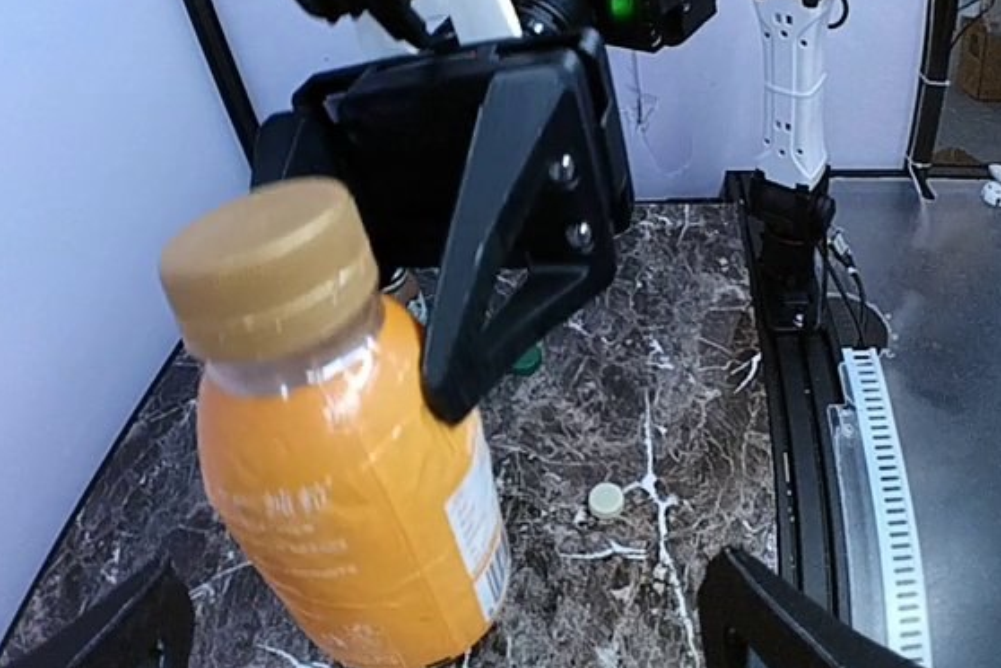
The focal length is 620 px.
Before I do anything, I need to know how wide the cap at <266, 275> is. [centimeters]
The cap at <266, 275>: about 3.6 centimeters.
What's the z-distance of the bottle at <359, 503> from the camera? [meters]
The bottle at <359, 503> sits about 0.104 meters away.
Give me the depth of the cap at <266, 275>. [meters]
That's 0.093 meters.
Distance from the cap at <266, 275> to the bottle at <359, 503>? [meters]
About 0.044 meters.
